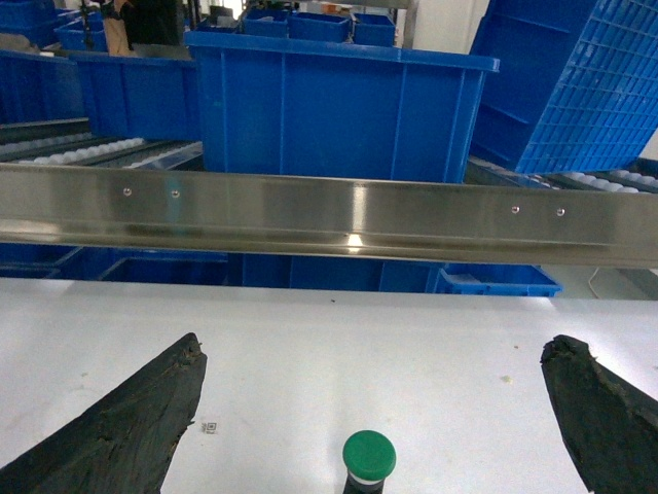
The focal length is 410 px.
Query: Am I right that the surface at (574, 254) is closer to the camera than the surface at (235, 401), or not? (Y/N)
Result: N
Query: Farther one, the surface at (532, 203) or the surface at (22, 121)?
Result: The surface at (22, 121) is more distant.
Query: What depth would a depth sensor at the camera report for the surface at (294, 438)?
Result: Estimated at 38.3 centimetres.
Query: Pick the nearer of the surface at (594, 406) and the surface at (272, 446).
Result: The surface at (594, 406), by the look of it.
